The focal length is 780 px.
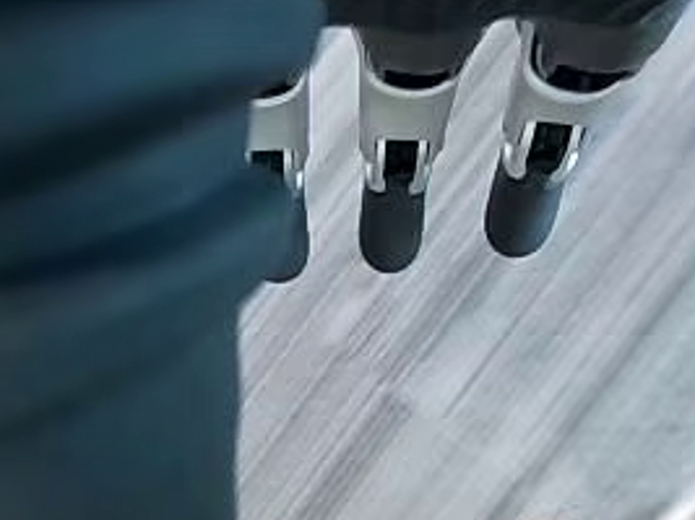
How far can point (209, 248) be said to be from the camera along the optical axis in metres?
0.06

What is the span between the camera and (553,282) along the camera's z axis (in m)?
0.61

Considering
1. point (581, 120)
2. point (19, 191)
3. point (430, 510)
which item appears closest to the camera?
point (19, 191)

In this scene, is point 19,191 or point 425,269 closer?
point 19,191

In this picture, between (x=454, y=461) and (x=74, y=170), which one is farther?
(x=454, y=461)

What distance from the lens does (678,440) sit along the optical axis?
0.55 m

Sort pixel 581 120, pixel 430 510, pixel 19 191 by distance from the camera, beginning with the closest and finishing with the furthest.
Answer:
pixel 19 191 → pixel 581 120 → pixel 430 510

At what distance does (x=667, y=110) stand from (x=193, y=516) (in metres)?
0.64

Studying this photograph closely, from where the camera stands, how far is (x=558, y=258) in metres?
0.62

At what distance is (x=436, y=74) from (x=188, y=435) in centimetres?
10.3

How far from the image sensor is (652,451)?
550 millimetres

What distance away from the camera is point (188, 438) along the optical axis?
0.06m

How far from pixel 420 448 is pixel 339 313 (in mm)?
133

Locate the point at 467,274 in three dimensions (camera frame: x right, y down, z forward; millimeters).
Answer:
(97, 13, 636)

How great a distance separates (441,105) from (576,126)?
0.090 feet

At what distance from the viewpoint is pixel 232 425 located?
0.242 feet

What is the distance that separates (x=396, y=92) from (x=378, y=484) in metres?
0.49

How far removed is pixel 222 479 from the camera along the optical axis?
0.07m

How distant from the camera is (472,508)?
57.5 cm

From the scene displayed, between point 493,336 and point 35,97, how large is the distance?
0.58 m

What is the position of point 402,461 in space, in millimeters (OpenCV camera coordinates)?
(43, 158, 603)

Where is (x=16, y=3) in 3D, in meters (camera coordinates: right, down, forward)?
(-0.019, -0.015, 0.046)
